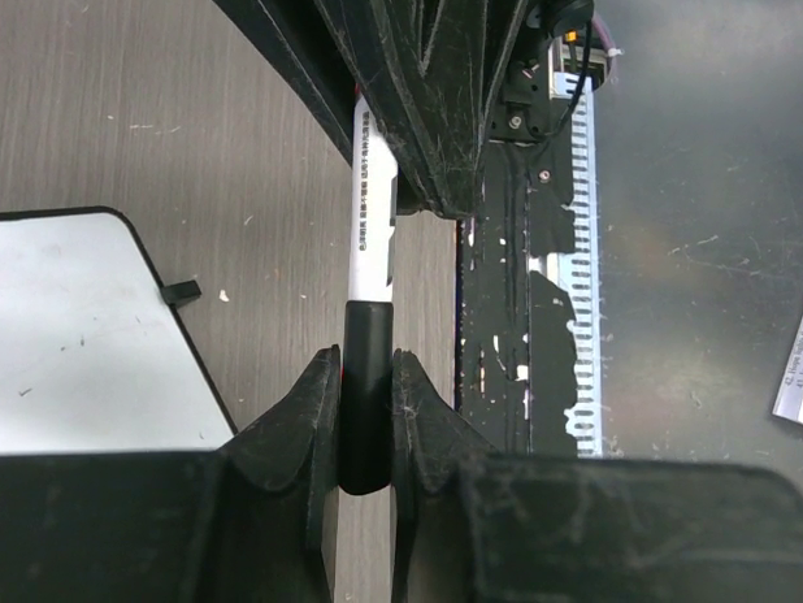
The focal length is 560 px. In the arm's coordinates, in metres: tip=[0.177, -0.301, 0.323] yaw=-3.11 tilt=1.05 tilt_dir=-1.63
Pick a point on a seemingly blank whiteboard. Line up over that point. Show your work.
Seemingly blank whiteboard: at (4, 348)
Going straight down, the gripper lands at: (360, 361)
Gap right in the image ≈ -0.173 m
Gap up in the image ≈ 0.014 m
Image right, in the arm's axes = (cos(yaw), sin(yaw)) = (cos(-3.11), sin(-3.11)) = (-1.000, -0.032)
Image up, in the arm's axes = (-sin(yaw), cos(yaw)) = (0.032, -1.000)
Move = gap right × image right + gap up × image up = -0.173 × (-1.000, -0.032) + 0.014 × (0.032, -1.000) = (0.173, -0.008) m
New position = tip + move = (0.177, -0.301) + (0.173, -0.008) = (0.350, -0.309) m
Length of the move = √(0.173² + (-0.008)²) = 0.173 m
Lined up before the move (within 0.02 m)? 0.173 ≥ 0.02, so no
